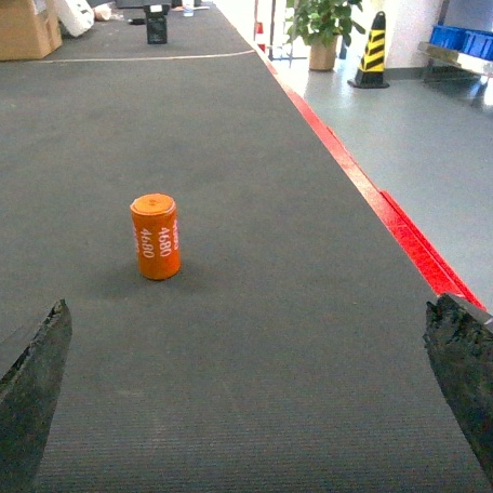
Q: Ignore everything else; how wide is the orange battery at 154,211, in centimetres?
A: roughly 4.1 cm
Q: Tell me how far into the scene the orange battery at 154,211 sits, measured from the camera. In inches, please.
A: roughly 16.0 in
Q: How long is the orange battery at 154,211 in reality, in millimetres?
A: roughly 87 mm
